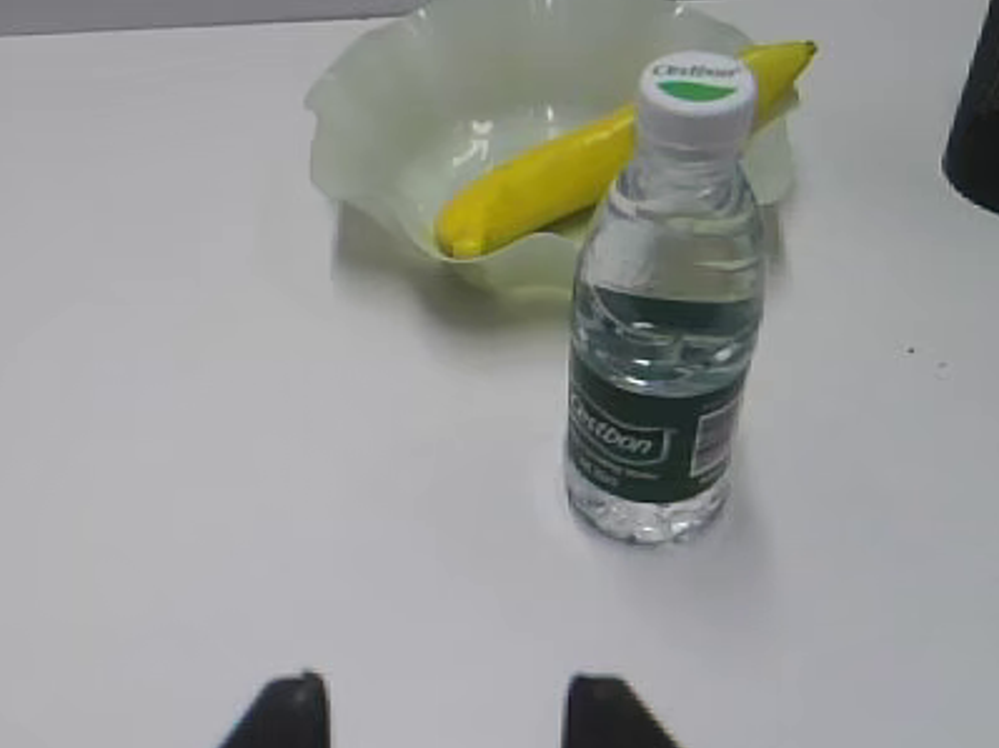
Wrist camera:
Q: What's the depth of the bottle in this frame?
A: 0.350 metres
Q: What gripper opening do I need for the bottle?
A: 0.054 metres
